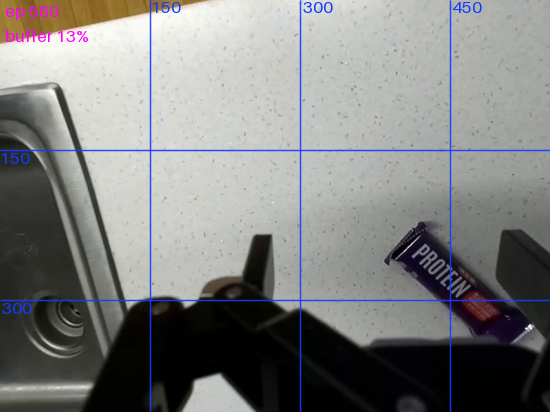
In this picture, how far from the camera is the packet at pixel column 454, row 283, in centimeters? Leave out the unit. 35.9
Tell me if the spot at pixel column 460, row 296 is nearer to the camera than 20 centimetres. no
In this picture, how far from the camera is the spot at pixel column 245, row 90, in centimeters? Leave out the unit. 37.2
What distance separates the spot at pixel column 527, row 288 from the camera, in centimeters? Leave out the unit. 13.3
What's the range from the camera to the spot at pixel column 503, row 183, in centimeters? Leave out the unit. 34.3
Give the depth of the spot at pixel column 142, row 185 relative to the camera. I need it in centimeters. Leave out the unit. 42.1
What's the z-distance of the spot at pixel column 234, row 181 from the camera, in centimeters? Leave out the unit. 39.8
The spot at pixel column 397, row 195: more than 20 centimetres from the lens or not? yes
